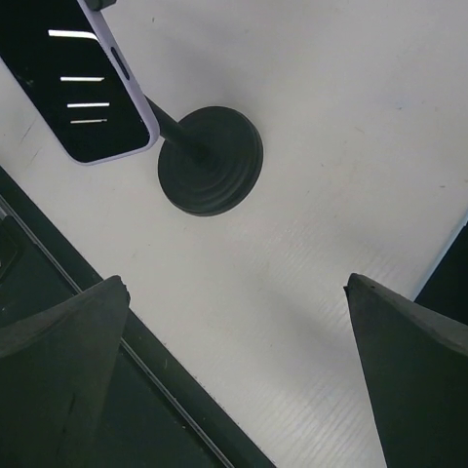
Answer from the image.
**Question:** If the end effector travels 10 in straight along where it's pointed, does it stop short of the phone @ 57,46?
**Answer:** No

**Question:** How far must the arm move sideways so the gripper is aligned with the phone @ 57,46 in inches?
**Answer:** 4.1 in to the left

